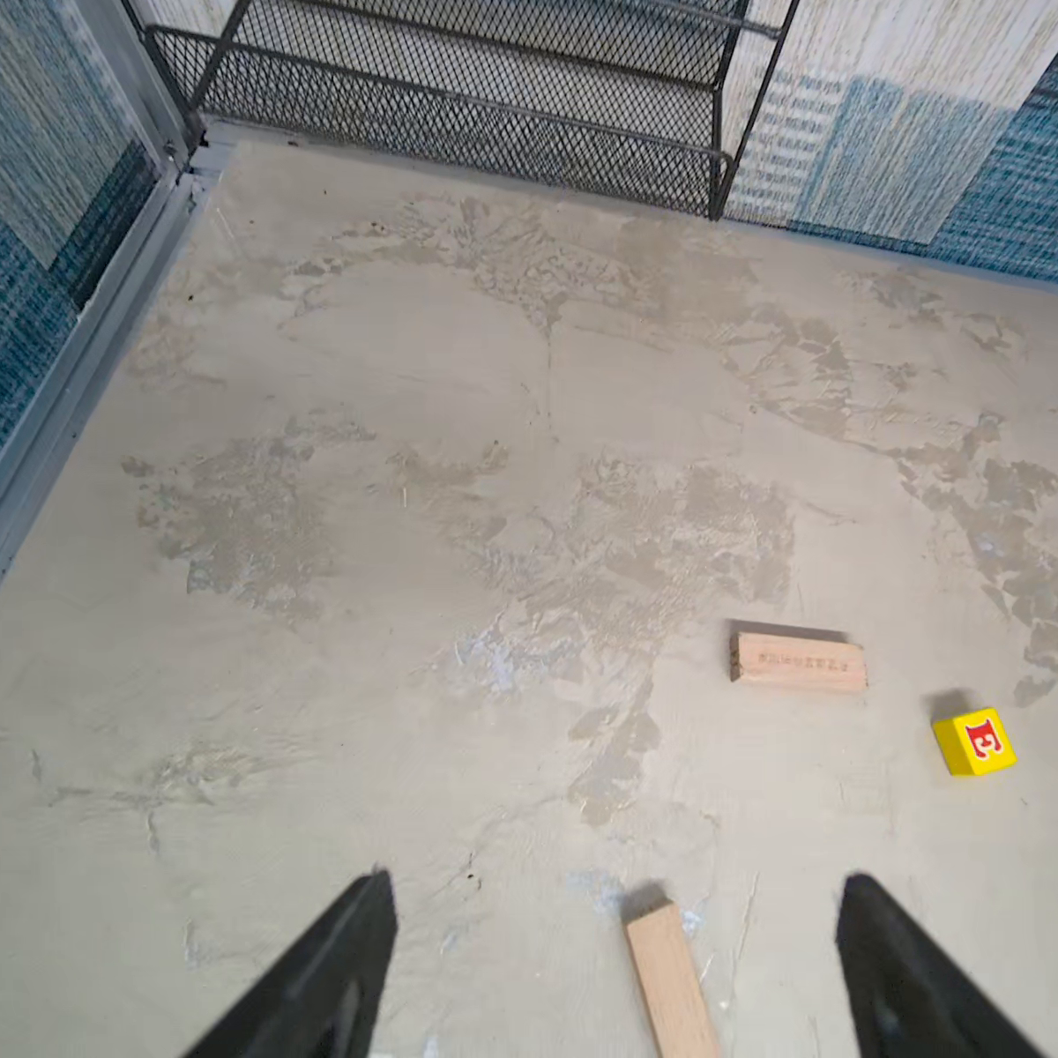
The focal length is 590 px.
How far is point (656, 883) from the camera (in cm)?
29.1
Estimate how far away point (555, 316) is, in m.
0.426
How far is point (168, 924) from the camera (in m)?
0.257
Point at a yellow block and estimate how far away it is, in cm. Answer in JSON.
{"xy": [971, 736], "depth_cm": 32.4}
